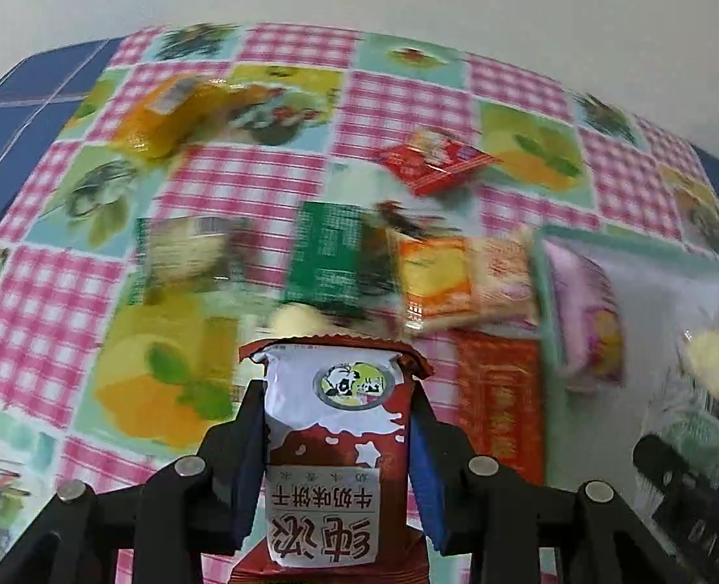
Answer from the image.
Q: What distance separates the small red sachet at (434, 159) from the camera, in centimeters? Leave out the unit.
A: 26.0
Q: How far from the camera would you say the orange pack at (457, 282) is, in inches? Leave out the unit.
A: 8.8
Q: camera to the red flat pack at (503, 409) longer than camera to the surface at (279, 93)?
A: no
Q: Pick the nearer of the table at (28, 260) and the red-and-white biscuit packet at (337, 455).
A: red-and-white biscuit packet
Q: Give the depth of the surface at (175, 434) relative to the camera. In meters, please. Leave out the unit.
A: 0.197
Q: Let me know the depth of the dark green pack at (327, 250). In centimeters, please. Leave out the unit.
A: 23.3
